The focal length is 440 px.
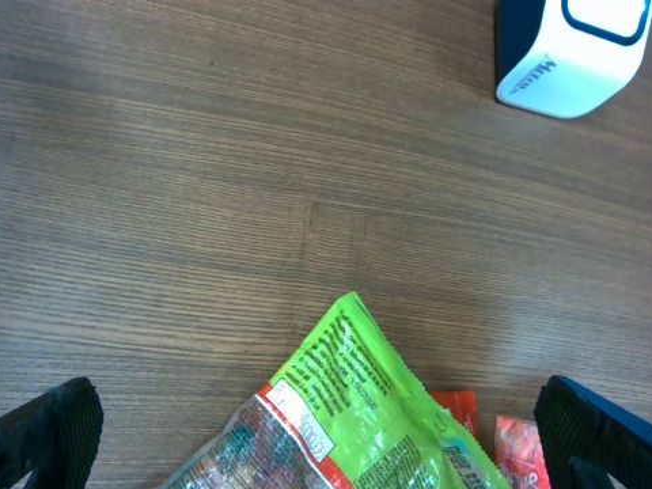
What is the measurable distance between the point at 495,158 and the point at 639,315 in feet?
0.553

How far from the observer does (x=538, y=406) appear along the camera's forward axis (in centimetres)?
9.6

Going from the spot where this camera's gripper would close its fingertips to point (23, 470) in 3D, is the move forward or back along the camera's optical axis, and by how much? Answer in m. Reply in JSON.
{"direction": "back", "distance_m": 0.024}

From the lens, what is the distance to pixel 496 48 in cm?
35.0

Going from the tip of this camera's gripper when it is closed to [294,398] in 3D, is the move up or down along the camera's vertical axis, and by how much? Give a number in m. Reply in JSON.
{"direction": "down", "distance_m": 0.042}

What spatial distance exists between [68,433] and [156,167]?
189 mm

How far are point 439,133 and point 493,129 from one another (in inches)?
1.93

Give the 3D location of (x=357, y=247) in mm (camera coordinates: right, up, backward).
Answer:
(20, -2, -277)

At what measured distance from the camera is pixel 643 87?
0.400m

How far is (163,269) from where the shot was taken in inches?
9.38

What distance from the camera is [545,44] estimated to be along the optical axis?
289 mm

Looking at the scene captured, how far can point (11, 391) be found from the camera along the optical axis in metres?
0.205

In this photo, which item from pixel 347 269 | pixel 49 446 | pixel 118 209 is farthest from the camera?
pixel 347 269

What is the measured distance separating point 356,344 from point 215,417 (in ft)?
0.275

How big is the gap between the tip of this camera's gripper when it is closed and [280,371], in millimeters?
134

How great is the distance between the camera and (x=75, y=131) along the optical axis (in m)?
0.239

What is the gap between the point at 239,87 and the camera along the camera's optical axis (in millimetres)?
275

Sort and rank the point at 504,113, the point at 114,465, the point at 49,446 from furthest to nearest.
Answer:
the point at 504,113
the point at 114,465
the point at 49,446

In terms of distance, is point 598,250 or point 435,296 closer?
point 435,296

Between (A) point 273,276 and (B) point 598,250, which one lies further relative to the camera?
(B) point 598,250

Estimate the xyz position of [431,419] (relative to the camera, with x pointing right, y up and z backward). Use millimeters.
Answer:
(56, -92, -232)

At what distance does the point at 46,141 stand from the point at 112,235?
61 millimetres

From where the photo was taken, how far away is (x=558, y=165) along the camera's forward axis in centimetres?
34.7

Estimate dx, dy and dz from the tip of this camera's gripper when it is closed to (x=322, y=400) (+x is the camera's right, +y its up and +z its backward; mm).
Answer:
(0, -45, -128)

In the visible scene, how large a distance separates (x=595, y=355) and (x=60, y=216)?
361 mm

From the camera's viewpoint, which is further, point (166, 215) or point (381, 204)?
point (381, 204)

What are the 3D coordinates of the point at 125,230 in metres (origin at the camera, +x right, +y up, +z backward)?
(-0.108, 0.008, -0.236)
